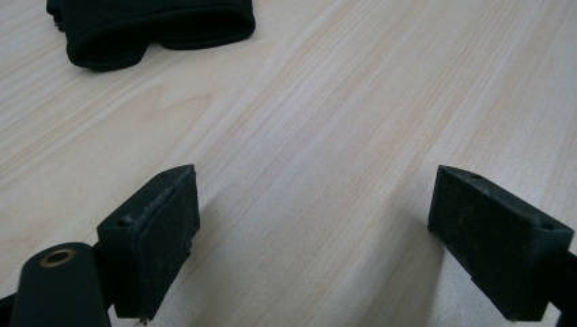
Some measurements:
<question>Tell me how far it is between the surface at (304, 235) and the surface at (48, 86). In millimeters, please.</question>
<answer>133</answer>
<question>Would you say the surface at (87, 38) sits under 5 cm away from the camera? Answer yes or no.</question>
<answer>No.</answer>
